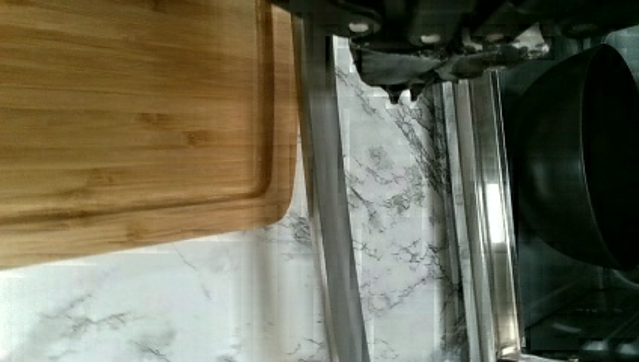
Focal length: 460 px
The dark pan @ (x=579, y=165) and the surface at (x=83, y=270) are 0.284 metres apart.
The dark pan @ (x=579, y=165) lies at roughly 0.297 metres from the camera.
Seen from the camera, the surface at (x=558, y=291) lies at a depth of 0.409 metres.
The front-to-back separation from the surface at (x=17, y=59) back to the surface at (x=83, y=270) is 0.026 metres.
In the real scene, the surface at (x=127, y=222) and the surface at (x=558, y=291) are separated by 0.370 metres, point to point.
